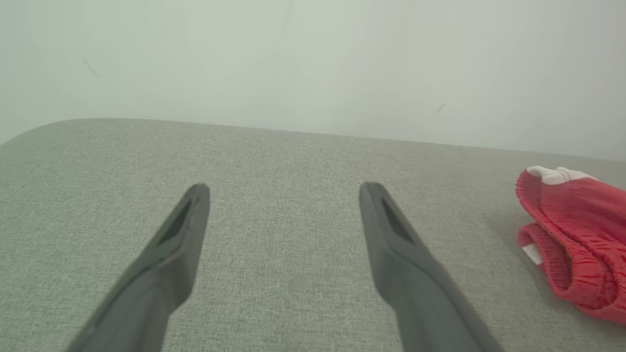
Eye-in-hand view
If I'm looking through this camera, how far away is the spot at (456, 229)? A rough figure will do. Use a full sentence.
The z-distance from the camera to the spot at (456, 229) is 12 in.
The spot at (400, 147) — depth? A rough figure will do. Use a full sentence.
From where the picture was taken, the spot at (400, 147) is about 18 in away.
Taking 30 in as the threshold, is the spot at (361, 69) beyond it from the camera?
no
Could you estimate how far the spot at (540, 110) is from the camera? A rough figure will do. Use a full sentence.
Looking through the camera, the spot at (540, 110) is about 26 in away.
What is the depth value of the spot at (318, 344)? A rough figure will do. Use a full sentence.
The spot at (318, 344) has a depth from the camera of 8 in.
